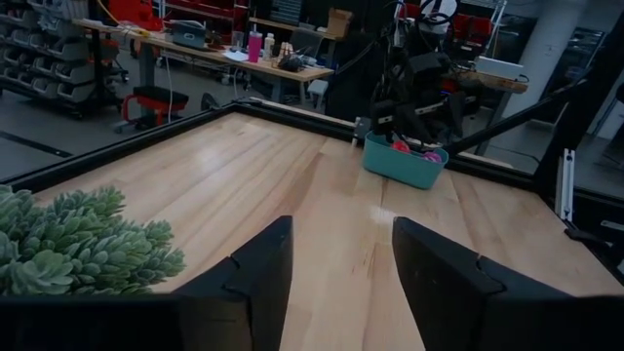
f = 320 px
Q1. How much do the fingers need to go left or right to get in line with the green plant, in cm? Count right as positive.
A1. -11.2

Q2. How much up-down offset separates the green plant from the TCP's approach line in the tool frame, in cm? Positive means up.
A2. -2.0

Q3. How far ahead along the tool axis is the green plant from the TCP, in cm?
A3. 1.9

